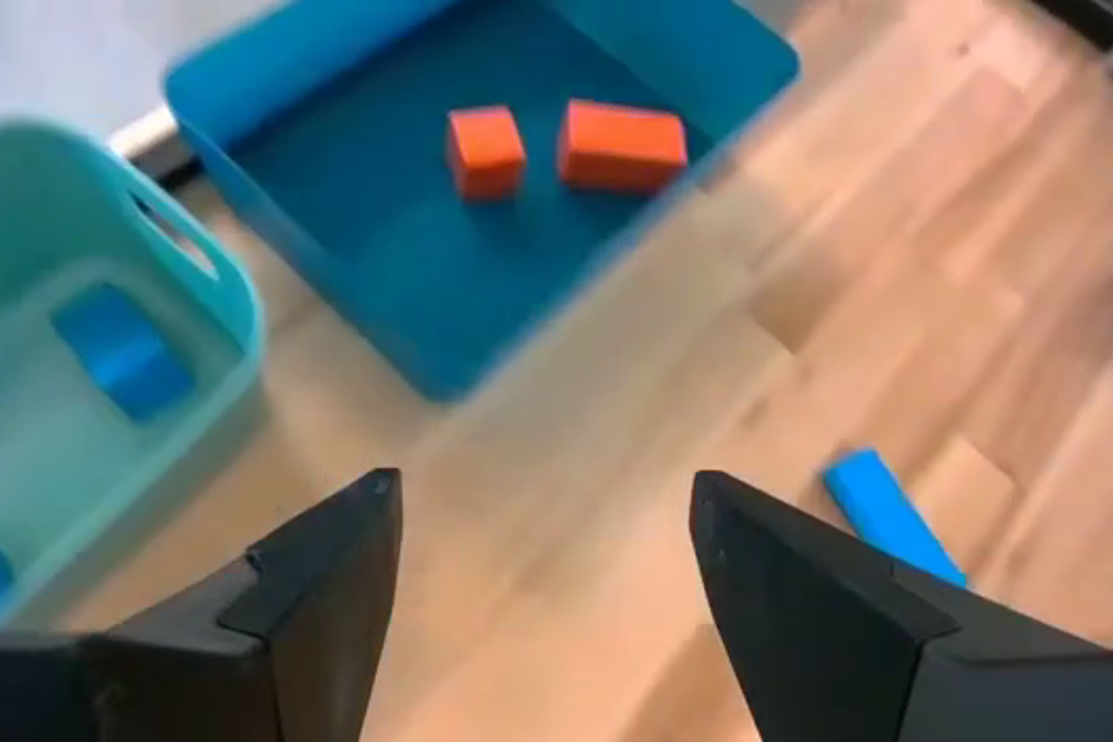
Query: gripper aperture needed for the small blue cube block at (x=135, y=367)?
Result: Maybe 3.1 cm.
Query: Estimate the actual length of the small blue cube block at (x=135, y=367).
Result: Somewhere around 6.2 cm.
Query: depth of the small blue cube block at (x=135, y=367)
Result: That's 27.8 cm.
